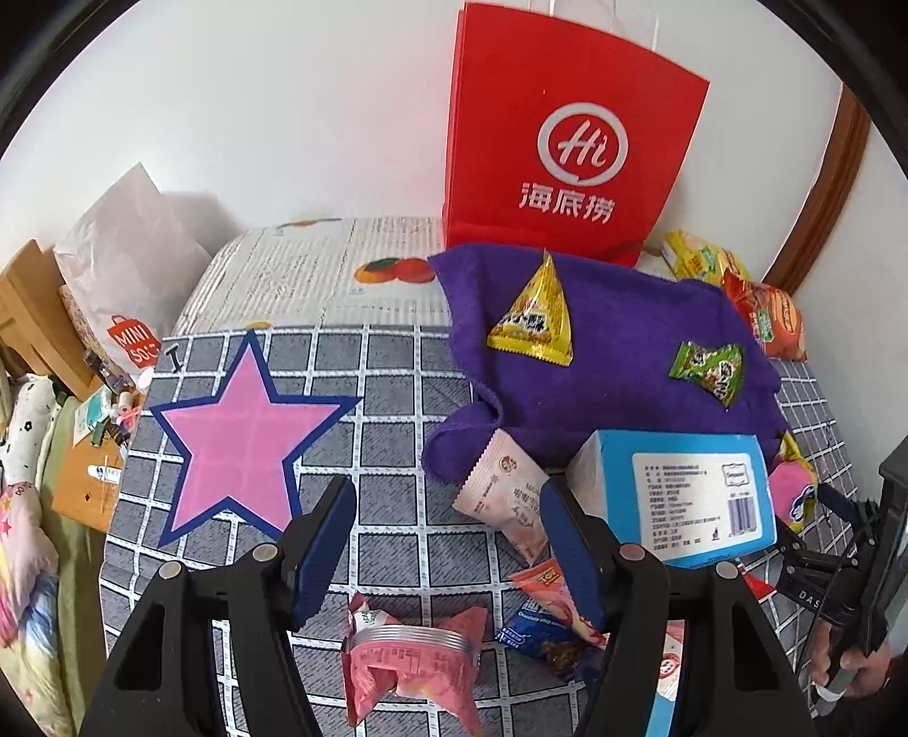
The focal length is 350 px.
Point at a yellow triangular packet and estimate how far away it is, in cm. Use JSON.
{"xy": [537, 318], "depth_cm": 26.0}
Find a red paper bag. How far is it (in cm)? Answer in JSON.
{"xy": [568, 148], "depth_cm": 23.1}
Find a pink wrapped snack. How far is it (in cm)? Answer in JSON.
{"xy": [409, 664], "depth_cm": 11.5}
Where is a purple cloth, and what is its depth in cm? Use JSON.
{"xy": [613, 352], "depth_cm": 29.3}
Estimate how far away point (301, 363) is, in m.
0.260
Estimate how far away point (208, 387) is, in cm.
24.1
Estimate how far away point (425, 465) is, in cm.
21.7
